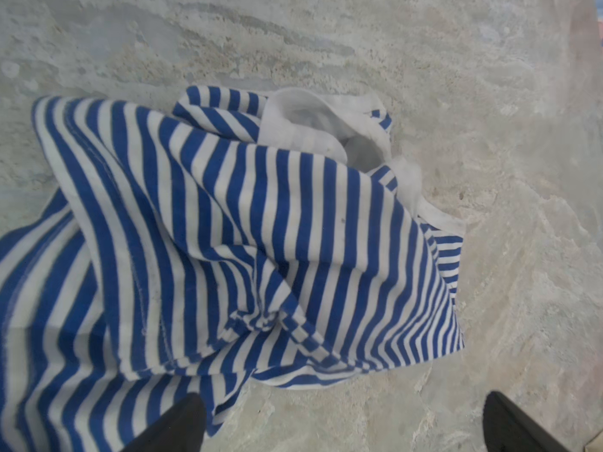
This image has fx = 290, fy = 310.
Is the crumpled cloth seen at column 206, row 246 on the gripper's line, within 31 millimeters? Answer: No
The crumpled cloth seen at column 206, row 246: how far in front of the fingers, along the direction the hand points? Answer: ~41 millimeters
